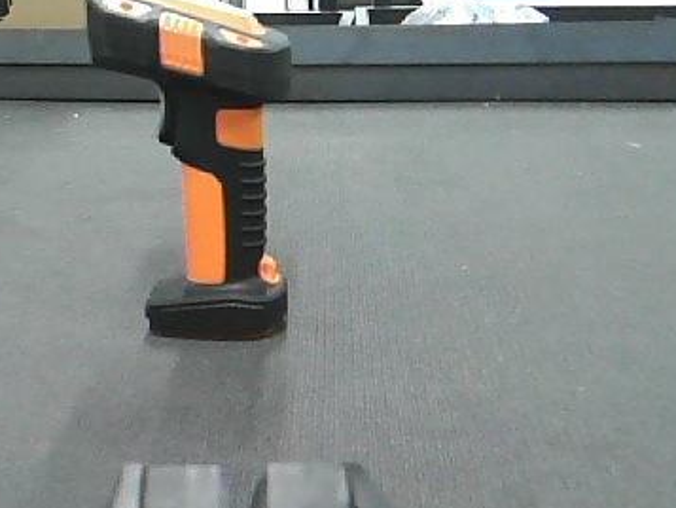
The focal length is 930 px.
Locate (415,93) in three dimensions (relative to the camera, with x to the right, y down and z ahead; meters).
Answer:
(0.083, -0.173, 1.025)

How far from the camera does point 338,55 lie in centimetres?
102.6

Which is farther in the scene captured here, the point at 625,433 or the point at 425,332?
the point at 425,332

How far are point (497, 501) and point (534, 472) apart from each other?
0.028 metres

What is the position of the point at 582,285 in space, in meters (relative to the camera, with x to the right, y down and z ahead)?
(0.142, 0.019, 0.564)

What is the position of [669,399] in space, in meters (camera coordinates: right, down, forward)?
(0.151, 0.067, 0.445)

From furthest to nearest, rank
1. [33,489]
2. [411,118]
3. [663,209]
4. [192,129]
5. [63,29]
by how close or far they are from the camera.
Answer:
[63,29] > [411,118] > [663,209] > [192,129] > [33,489]

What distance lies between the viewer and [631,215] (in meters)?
0.676

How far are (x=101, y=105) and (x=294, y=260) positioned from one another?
1.675 feet

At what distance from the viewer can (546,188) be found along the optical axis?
73.0cm

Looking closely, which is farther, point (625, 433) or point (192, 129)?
point (192, 129)

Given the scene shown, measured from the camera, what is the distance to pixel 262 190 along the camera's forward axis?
19.08 inches

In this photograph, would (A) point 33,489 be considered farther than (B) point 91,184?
No

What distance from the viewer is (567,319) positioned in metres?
0.521

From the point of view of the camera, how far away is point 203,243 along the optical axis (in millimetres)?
489

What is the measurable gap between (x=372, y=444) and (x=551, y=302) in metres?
0.182

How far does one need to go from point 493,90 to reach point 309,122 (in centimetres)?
20.8

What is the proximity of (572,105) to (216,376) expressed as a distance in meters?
0.636

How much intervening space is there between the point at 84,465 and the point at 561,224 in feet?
1.289

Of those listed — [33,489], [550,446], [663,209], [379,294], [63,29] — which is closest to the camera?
[33,489]

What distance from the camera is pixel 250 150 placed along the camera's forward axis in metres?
0.473

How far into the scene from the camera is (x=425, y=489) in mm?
376

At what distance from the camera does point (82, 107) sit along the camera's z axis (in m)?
1.009
